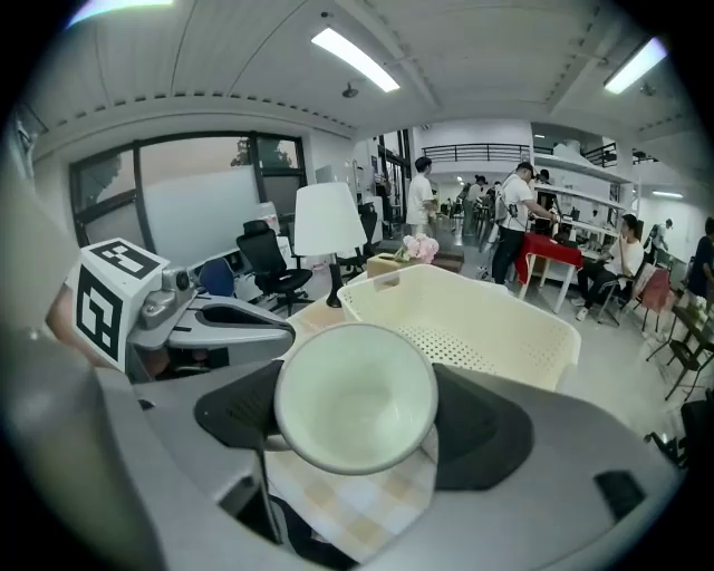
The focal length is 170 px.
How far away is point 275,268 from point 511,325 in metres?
2.077

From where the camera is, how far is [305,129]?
7.586 ft

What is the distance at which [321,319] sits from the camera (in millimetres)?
492

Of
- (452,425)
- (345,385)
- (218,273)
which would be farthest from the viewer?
(218,273)

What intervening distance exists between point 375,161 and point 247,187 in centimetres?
327.8

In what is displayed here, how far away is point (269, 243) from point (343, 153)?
2690mm

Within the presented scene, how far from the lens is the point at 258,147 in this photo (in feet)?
6.740

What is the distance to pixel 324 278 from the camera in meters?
2.771

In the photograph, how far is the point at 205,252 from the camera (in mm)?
1873

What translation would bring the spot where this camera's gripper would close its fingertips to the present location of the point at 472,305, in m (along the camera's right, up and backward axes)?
(0.248, 0.008, -0.204)

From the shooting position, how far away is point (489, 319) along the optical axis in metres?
0.279

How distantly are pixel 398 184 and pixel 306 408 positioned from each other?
18.094 feet

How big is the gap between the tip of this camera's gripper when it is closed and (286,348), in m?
0.066

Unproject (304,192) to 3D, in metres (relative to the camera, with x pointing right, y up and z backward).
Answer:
(-0.131, 0.226, -0.378)

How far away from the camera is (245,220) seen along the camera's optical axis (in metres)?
2.256

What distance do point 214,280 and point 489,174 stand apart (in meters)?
6.271

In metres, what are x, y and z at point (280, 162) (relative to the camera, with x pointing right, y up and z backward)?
(-1.344, 2.135, -2.437)

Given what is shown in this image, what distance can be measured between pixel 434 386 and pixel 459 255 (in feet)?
10.595

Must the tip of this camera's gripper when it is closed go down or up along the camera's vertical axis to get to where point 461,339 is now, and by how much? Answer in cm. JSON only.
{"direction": "down", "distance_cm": 7.7}

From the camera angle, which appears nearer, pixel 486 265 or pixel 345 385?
pixel 345 385

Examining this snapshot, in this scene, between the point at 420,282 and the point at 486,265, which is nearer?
the point at 420,282

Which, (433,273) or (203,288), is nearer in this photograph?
(433,273)

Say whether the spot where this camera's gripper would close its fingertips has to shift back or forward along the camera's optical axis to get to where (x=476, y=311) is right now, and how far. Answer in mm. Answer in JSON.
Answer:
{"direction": "forward", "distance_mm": 197}

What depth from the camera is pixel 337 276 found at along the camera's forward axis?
0.535m

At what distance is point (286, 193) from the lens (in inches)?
105.67

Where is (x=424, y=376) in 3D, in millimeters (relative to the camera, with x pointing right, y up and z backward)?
(33, -45, -73)

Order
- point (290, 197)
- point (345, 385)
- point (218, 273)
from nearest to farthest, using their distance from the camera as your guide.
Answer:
point (345, 385) < point (218, 273) < point (290, 197)
